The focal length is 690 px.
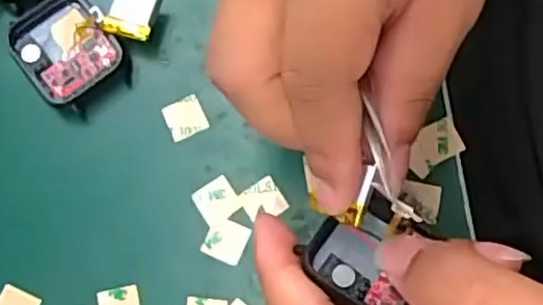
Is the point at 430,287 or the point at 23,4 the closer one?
the point at 430,287

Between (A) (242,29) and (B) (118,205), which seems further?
(B) (118,205)

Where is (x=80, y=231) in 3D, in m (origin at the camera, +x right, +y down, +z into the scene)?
(-0.074, 0.031, 0.273)

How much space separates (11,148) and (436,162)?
0.170 metres

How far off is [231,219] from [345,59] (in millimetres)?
107

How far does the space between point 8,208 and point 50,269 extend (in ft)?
0.099

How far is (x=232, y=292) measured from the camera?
263 millimetres

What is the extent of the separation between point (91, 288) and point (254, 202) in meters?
0.070

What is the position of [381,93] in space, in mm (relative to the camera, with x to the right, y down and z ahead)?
(33, -18, 207)

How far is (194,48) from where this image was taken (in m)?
0.287

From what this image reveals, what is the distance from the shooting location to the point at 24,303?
0.268 meters

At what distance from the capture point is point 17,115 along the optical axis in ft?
0.944

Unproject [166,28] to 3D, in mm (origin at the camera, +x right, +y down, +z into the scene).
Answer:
(-44, -53, 292)

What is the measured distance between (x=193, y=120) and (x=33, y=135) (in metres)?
0.066

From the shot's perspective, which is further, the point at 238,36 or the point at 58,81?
the point at 58,81

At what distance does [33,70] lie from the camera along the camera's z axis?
0.281m

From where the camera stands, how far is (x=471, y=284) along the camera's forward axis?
0.181 meters

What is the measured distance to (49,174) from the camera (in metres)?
0.280

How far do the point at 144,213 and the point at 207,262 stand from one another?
0.104ft

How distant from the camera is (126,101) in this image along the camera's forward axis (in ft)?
0.936

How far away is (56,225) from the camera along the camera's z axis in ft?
0.902
